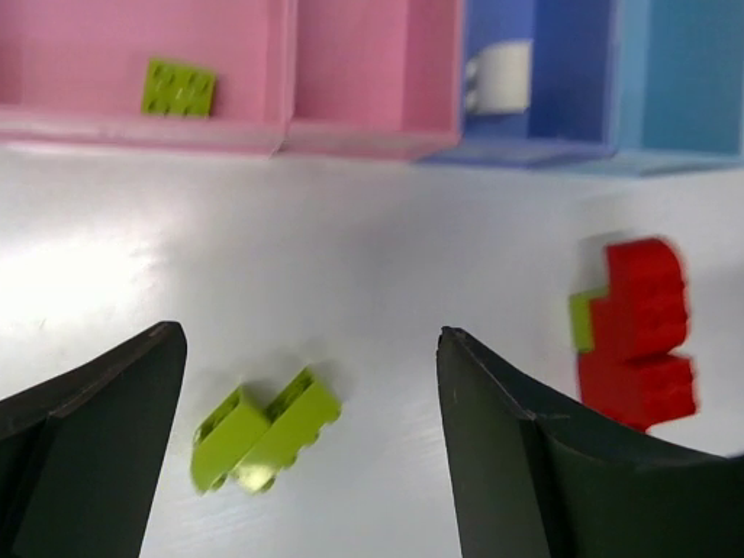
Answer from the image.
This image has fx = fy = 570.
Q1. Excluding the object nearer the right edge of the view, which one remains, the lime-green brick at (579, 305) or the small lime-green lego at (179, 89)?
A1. the small lime-green lego

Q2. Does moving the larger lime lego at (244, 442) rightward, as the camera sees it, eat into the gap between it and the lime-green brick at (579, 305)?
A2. yes

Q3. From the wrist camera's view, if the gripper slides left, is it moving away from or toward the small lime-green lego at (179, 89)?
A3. toward

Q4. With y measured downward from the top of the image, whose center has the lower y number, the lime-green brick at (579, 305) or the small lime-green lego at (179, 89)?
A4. the small lime-green lego

